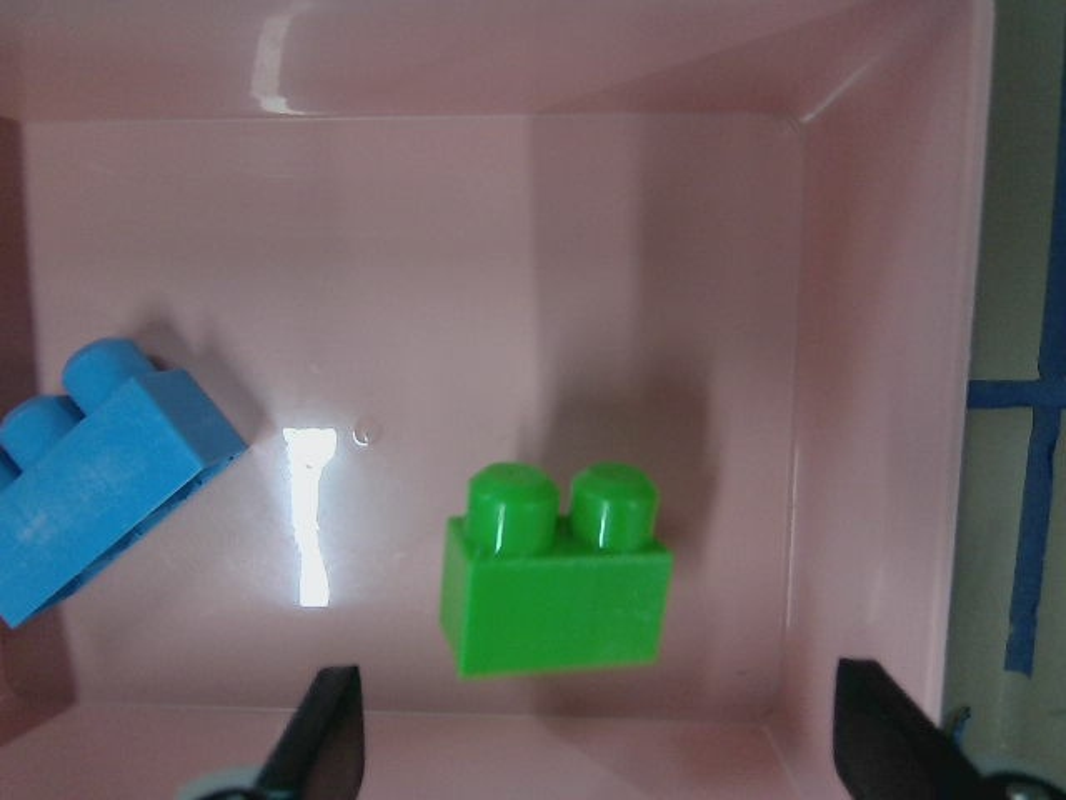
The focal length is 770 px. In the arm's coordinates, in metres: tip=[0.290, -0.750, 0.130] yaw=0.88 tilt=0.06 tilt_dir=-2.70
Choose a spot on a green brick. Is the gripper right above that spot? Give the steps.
Green brick: at (545, 592)
Going straight down, the gripper lands at: (592, 609)
Gap right in the image ≈ -0.013 m
Gap up in the image ≈ 0.006 m
Image right, in the arm's axes = (cos(yaw), sin(yaw)) = (cos(0.88), sin(0.88)) = (0.637, 0.771)
Image up, in the arm's axes = (-sin(yaw), cos(yaw)) = (-0.771, 0.637)
Move = gap right * image right + gap up * image up = -0.013 * (0.637, 0.771) + 0.006 * (-0.771, 0.637) = (-0.013, -0.006) m
Target = tip + move = (0.290, -0.750) + (-0.013, -0.006) = (0.277, -0.756) m
Distance to move = sqrt((-0.013)^2 + (-0.006)^2) = 0.014 m
Lined up (within 0.02 m)? 0.014 < 0.02, so yes
